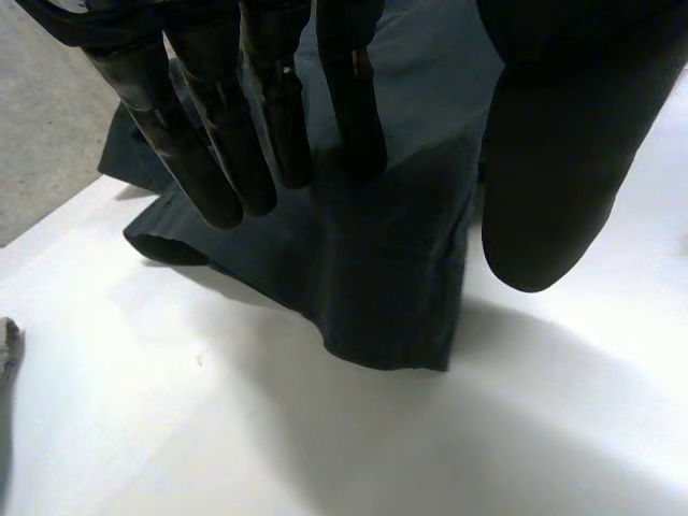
pixel column 28, row 467 depth from viewpoint - 18.8 centimetres
pixel column 505, row 399 depth from viewpoint - 12.3 centimetres
pixel column 20, row 126 depth from viewpoint - 51.8 centimetres
pixel column 485, row 367 depth from viewpoint - 13.2 centimetres
pixel column 345, row 482 depth from viewpoint - 12.3 centimetres
pixel column 320, row 457 depth from viewpoint - 13.2 centimetres
